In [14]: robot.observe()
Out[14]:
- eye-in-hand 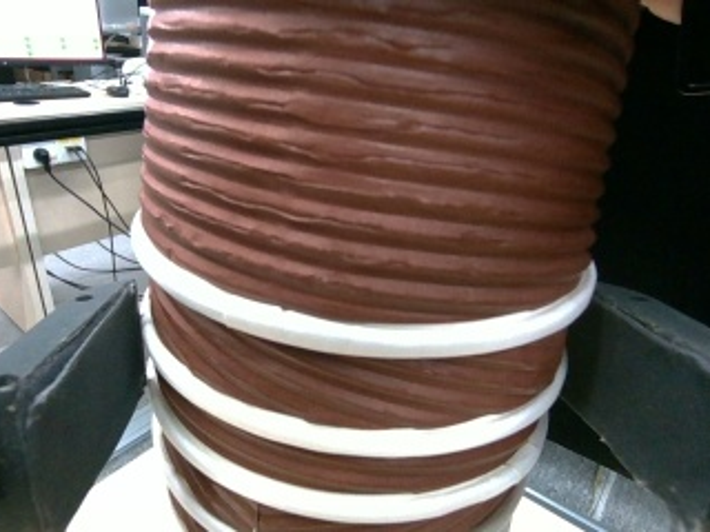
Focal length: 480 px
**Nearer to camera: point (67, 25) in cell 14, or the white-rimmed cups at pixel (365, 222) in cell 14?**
the white-rimmed cups at pixel (365, 222) in cell 14

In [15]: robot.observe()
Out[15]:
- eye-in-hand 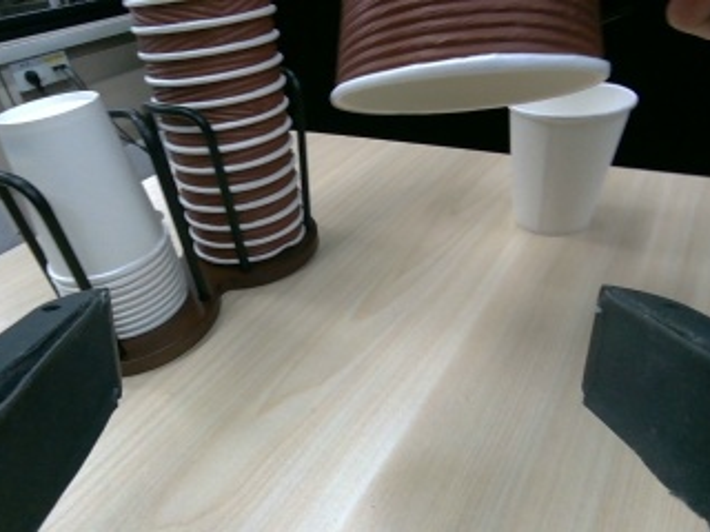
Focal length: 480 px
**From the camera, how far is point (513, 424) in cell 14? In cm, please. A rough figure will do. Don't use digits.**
seven centimetres

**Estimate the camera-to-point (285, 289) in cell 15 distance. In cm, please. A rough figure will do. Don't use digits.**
thirty-three centimetres

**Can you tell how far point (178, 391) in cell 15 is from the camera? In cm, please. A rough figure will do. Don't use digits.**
twenty-six centimetres

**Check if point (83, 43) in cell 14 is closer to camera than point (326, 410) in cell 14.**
no

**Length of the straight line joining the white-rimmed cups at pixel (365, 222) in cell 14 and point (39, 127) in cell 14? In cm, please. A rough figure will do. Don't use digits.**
ninety-six centimetres

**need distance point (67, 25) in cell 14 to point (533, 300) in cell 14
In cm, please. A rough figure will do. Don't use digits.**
one hundred eighty-three centimetres

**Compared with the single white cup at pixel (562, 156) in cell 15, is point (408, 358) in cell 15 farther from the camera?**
no

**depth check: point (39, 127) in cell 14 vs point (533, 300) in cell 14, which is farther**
point (39, 127) in cell 14

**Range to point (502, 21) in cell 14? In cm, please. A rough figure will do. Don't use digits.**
five centimetres

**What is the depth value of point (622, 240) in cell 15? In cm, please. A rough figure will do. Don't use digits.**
thirty-five centimetres

